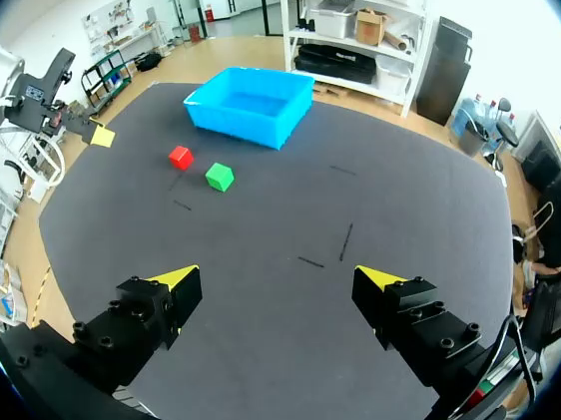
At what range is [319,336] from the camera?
221 mm

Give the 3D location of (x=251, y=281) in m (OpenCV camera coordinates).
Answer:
(-0.038, 0.094, 0.262)

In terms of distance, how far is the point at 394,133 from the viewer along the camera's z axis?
1.230 feet

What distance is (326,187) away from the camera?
1.061 feet

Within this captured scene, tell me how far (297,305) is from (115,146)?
1.938 ft

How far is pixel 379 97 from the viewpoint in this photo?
4.618ft

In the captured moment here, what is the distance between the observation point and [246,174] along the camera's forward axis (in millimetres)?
348

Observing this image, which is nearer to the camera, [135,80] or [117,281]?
[117,281]

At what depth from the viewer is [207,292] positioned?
0.26 meters

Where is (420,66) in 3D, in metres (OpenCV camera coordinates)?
(0.999, -1.006, 0.988)

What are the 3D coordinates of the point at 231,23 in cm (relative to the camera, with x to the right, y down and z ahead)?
(-84.9, -306.7, 240.1)

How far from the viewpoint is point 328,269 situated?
0.860ft

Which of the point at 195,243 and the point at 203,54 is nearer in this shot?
the point at 195,243

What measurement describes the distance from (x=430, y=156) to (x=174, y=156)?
19.81 inches

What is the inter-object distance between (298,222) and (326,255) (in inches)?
2.42

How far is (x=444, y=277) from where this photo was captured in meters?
0.23

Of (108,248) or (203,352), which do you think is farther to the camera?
(108,248)

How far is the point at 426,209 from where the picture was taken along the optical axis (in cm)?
28.8

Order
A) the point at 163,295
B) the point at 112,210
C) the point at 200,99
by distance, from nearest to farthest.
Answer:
the point at 163,295
the point at 112,210
the point at 200,99

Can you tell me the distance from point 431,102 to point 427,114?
129 millimetres

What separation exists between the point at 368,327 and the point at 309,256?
125 millimetres

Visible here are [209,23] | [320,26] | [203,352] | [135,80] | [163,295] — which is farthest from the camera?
[209,23]

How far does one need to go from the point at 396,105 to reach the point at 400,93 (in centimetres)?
18.3
